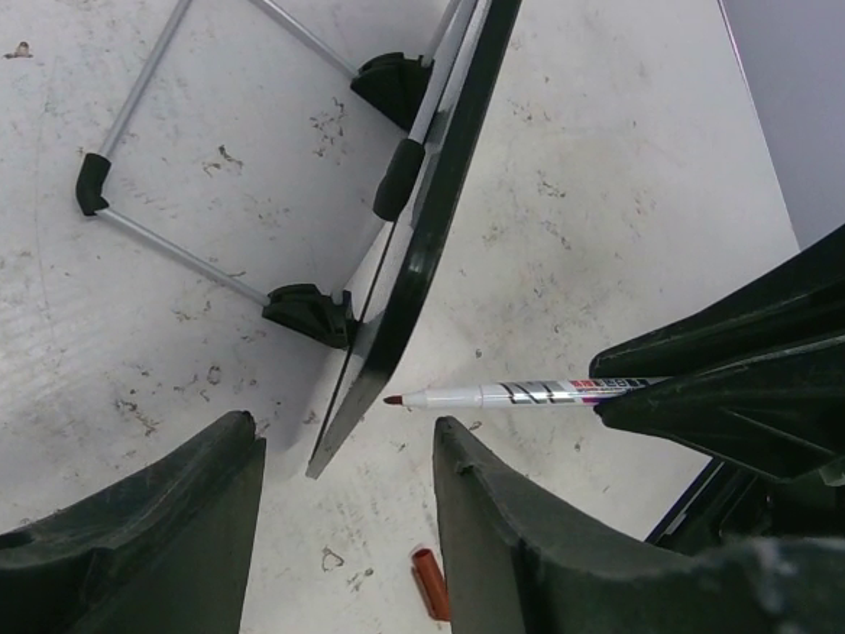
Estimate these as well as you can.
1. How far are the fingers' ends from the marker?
0.098 meters away.
